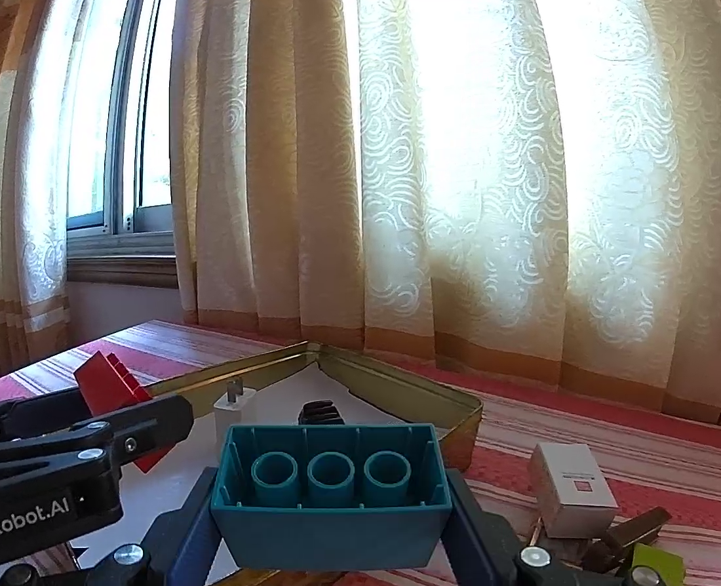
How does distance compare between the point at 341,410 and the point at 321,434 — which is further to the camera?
the point at 341,410

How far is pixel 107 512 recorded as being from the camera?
0.242 ft

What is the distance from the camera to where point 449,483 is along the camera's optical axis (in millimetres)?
96

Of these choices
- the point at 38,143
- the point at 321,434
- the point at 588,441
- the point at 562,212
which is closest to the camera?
the point at 321,434

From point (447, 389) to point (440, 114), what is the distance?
340 mm

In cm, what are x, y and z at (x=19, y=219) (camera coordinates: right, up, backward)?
(-73.4, 20.9, -64.6)

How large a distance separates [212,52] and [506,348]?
584mm

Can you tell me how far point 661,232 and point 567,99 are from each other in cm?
17.9

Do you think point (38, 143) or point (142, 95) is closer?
point (38, 143)

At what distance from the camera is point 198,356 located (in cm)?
48.4

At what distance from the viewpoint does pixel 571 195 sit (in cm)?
41.3

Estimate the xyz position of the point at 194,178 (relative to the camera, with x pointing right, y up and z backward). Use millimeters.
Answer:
(-257, 192, -589)

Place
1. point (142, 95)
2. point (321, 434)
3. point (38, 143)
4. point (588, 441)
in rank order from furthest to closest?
point (142, 95) > point (38, 143) > point (588, 441) > point (321, 434)

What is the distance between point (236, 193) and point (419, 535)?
0.52m

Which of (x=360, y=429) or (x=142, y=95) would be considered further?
(x=142, y=95)

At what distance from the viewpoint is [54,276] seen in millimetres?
750

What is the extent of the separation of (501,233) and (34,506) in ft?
1.51

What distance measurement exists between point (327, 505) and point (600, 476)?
20.5 cm

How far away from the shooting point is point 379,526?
3.45 inches

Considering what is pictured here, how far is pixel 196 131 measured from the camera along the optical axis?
1.884 feet

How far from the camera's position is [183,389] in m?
0.30

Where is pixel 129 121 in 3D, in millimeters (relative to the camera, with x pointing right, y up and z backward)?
(-531, 442, -792)

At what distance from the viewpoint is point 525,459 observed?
0.30 metres
